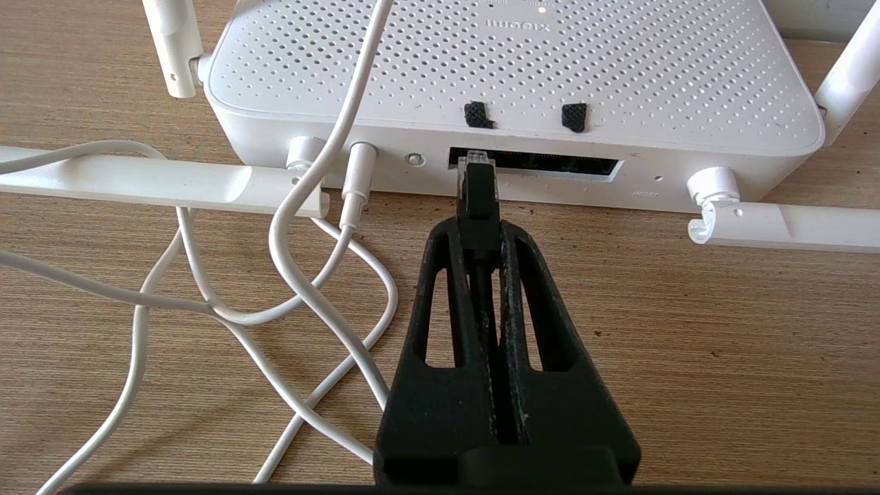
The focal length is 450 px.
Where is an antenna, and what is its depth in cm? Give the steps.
Position in the image: (175, 36)
Edges: (156, 51), (200, 40)
Apparent span = sqrt((200 - 156)^2 + (51 - 40)^2) = 45 px
Physical span: about 1.5 cm
Depth = focal length * physical span / apparent span = 450 * 1.5 / 45 = 15.0 cm
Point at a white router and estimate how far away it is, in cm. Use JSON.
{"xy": [634, 104], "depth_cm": 14.3}
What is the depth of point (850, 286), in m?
0.150
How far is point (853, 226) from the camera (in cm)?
13.5
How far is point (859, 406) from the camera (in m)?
0.132
